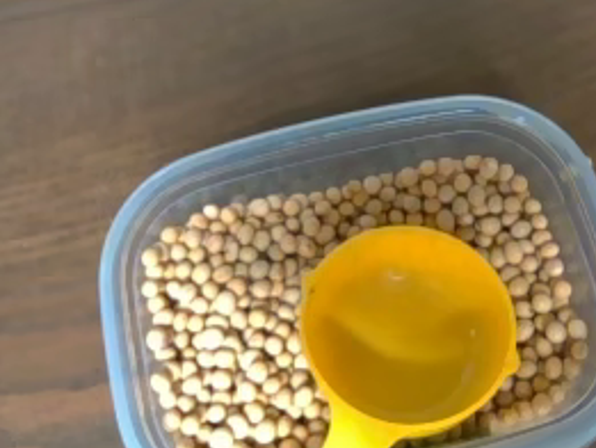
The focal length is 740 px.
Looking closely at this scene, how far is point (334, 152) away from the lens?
0.814 ft

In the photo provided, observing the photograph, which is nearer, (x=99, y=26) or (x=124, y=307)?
(x=124, y=307)

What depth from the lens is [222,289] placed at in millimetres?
248

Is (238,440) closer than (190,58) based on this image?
Yes

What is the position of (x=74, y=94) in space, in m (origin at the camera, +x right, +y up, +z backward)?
(-0.102, 0.059, -0.337)

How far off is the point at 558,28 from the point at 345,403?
0.21 m

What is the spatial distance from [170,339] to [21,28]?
0.19 m

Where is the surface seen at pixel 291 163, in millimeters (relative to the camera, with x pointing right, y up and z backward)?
(-2, 20, -249)

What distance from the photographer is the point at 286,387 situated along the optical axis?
0.24 m

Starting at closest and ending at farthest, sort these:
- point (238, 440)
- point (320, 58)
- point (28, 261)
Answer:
1. point (238, 440)
2. point (28, 261)
3. point (320, 58)

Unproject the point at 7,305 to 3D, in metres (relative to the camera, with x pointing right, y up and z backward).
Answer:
(-0.120, -0.033, -0.308)

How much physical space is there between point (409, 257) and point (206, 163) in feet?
0.24

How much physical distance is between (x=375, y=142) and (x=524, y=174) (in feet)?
0.17

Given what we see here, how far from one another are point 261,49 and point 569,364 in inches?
7.57

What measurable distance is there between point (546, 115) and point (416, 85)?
0.06 m

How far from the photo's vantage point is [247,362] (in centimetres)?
24.0

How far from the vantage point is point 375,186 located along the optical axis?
0.864 ft

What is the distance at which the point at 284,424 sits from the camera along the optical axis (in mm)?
233

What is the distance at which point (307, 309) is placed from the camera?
228 mm

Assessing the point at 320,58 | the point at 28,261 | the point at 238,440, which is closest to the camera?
the point at 238,440

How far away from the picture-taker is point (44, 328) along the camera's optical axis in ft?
1.00

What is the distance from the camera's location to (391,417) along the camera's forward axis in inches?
8.28

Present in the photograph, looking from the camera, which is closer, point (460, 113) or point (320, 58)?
point (460, 113)
